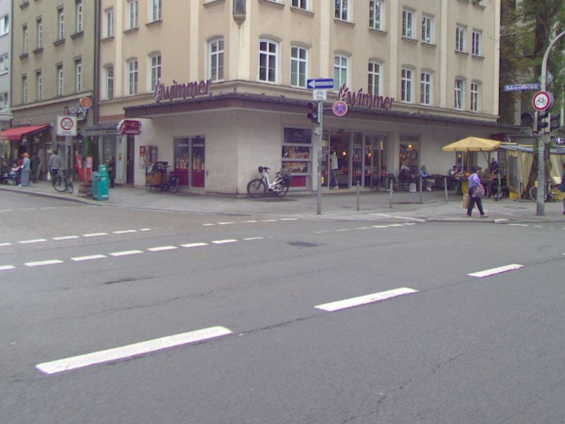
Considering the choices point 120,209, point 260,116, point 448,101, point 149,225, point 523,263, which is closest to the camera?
point 523,263

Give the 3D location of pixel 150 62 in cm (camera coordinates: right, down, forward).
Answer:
(-621, -673, 2612)

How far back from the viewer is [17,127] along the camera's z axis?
37.1m

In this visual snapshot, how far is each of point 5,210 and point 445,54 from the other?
23.9 meters

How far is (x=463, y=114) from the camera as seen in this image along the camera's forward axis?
32.9 m

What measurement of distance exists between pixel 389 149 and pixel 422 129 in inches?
105

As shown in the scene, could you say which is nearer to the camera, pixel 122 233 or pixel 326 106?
pixel 122 233

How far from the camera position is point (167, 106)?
2249 centimetres

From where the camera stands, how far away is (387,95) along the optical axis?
1012 inches

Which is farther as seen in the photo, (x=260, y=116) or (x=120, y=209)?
(x=260, y=116)

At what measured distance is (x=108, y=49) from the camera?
28.8 m

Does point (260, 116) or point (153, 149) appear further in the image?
point (153, 149)

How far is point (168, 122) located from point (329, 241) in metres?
15.6

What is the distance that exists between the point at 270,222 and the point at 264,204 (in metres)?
5.52

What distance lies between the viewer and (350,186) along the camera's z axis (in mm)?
26707

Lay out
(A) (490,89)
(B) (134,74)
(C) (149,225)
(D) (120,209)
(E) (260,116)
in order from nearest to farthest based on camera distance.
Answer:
(C) (149,225) < (D) (120,209) < (E) (260,116) < (B) (134,74) < (A) (490,89)

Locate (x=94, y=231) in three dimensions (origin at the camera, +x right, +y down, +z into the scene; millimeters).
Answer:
(-3910, 394, 11746)

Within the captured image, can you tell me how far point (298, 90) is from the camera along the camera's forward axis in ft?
77.2

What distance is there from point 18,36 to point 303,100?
2677cm

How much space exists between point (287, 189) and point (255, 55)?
5182 mm

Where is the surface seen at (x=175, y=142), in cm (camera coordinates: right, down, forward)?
(-469, -292, 2466)

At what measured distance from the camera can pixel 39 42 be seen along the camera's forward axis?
36.0 meters

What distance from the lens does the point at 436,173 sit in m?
31.1
